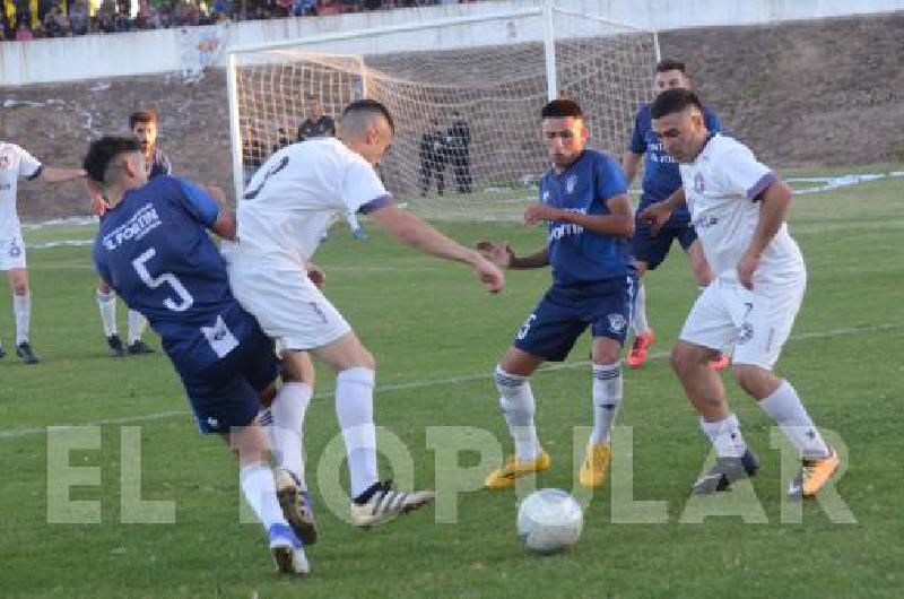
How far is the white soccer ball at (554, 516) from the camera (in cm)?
750.0
